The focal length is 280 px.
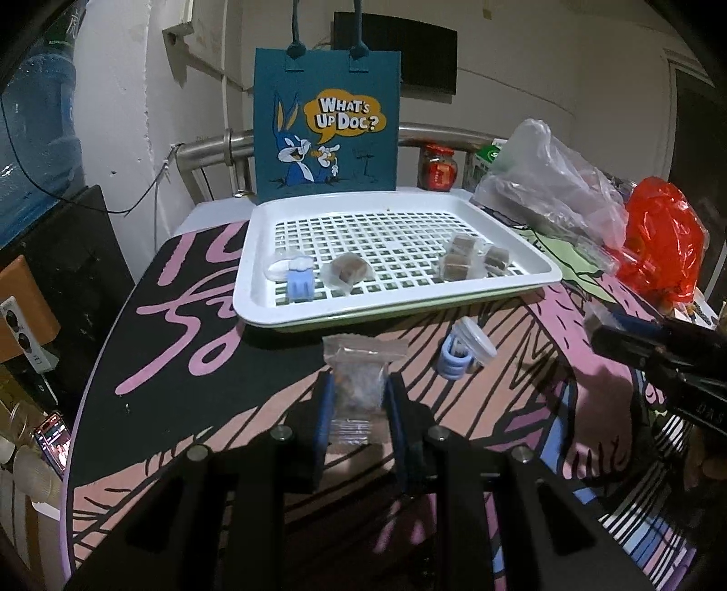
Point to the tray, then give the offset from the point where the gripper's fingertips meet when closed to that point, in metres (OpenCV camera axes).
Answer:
(523, 255), offset (0.195, -0.097, 0.158)

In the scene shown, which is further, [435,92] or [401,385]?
[435,92]

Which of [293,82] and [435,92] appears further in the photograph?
[435,92]

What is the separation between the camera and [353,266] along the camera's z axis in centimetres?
23.8

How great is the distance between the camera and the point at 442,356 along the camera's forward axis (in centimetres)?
17.7

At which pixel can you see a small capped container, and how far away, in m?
[461,353], 0.179 m

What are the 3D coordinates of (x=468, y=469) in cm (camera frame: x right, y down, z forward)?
(2.9, 4.4, 6.2)

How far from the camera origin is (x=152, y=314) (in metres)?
0.22

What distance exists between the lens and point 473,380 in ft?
0.60

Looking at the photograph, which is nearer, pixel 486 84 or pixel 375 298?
pixel 375 298

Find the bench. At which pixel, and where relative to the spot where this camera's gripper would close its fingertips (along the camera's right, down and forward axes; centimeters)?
[182, 364], offset (-13.6, 0.9, 5.0)

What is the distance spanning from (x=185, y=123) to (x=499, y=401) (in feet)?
2.35

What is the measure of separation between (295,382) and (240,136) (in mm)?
503

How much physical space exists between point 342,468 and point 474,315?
0.565ft

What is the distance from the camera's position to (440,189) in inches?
22.06

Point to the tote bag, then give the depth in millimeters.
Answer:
(327,127), 411 millimeters

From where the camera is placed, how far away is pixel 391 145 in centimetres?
44.6

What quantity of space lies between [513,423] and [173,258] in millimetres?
402

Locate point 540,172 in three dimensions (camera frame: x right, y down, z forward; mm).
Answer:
(313, -234, 368)

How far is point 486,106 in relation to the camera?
1.40 meters

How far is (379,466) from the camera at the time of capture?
0.14 m
